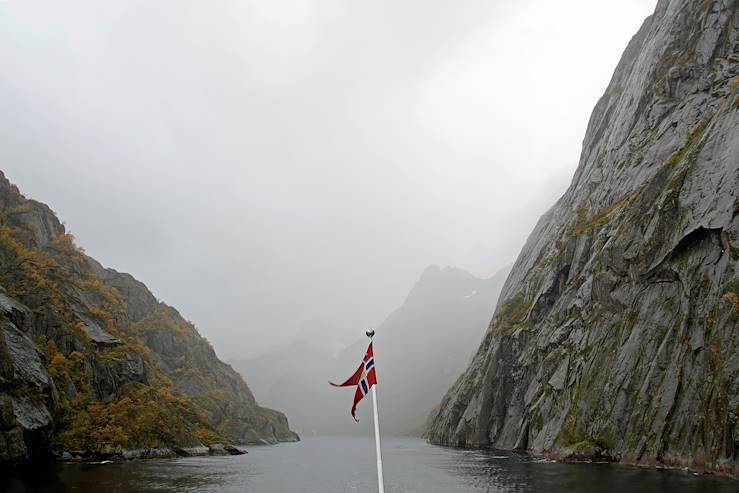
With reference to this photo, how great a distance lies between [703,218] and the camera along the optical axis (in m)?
53.4

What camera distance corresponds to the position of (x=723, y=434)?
42.4 meters

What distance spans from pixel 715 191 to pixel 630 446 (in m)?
29.5

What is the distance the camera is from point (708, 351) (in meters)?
48.0

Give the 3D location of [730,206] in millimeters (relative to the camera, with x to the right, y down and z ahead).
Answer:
(35601, -3945, 49594)

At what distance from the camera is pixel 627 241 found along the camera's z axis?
69250 millimetres

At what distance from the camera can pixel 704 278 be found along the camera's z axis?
51.8 meters

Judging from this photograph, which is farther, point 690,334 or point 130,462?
point 130,462

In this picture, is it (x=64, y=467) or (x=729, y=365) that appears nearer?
(x=729, y=365)

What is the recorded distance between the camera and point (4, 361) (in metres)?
58.9

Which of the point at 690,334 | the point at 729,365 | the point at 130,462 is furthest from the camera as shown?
the point at 130,462

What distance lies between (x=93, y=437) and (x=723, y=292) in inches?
3327

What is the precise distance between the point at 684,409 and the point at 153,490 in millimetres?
50670

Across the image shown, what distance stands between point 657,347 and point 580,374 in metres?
18.1

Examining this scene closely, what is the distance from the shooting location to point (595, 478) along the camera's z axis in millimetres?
45594

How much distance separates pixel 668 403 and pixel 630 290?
744 inches

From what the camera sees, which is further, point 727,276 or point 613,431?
point 613,431

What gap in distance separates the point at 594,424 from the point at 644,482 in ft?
88.4

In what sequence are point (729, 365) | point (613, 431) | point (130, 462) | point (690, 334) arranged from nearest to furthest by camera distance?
1. point (729, 365)
2. point (690, 334)
3. point (613, 431)
4. point (130, 462)

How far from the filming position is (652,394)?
183ft

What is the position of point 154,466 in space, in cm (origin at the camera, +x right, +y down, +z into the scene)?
(-3019, 3090, 7062)

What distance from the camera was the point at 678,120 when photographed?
77375 mm

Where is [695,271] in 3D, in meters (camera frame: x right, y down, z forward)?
(34.76, 2.67, 53.62)
